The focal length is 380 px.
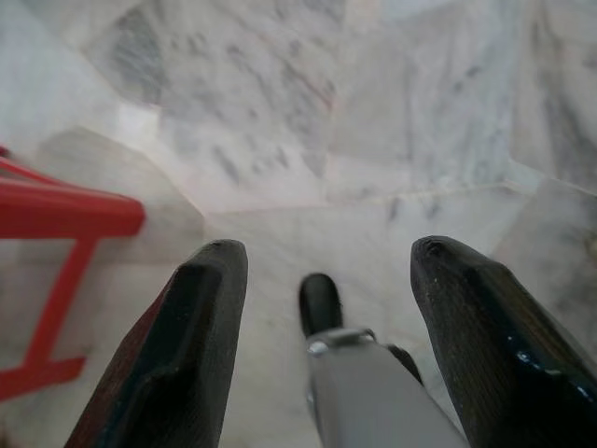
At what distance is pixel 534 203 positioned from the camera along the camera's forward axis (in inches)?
26.79

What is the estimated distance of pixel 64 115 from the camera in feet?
2.386

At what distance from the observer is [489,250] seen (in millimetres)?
672

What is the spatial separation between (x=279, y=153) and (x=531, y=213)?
470 mm

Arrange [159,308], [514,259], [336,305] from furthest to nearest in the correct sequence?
[514,259] > [336,305] > [159,308]

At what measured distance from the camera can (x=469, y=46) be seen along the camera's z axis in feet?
2.333

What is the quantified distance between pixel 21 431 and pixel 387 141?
0.886 metres

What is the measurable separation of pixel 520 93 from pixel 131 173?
2.438 feet

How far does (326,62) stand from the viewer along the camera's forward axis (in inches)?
27.99

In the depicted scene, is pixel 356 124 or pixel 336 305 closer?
pixel 336 305

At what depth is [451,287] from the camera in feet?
0.254

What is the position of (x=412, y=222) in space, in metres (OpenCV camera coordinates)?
(0.202, 0.001, 0.679)

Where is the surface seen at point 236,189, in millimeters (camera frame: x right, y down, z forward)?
(-117, -59, 694)

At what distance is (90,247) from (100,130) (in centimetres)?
25.1

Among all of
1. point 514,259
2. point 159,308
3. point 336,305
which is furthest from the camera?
point 514,259

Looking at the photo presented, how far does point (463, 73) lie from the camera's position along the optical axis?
70.5cm

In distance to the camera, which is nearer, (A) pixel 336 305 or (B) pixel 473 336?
(B) pixel 473 336

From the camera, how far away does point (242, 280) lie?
0.313 feet

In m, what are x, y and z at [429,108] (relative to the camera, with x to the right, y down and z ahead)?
(0.239, -0.210, 0.699)

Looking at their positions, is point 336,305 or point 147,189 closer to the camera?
point 336,305

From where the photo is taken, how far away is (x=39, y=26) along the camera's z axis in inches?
29.83

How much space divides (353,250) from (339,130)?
22.2 centimetres

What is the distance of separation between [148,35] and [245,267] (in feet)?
2.561
